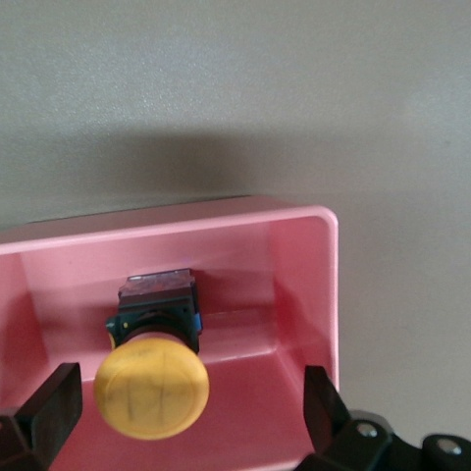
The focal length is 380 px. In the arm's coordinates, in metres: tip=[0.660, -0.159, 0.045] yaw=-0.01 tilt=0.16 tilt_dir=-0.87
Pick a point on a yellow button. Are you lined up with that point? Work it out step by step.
Yellow button: at (151, 391)
Spot straight below the gripper: (191, 325)
Offset right in the picture: about -0.015 m
Offset up in the picture: about 0.018 m (measured parallel to the ground, though from here the point appears below the landing spot)
Picture right, in the arm's axes = (cos(yaw), sin(yaw)) = (cos(-0.01), sin(-0.01)) = (1.000, -0.010)
Picture up, in the arm's axes = (-sin(yaw), cos(yaw)) = (0.010, 1.000)
Move = offset right * picture right + offset up * picture up = -0.015 * (1.000, -0.010) + 0.018 * (0.010, 1.000) = (-0.015, 0.018) m
Target = tip + move = (0.660, -0.159) + (-0.015, 0.018) = (0.645, -0.141) m
Distance to move = sqrt((-0.015)^2 + 0.018^2) = 0.023 m
Lined up (within 0.02 m)? 0.023 >= 0.02, so no
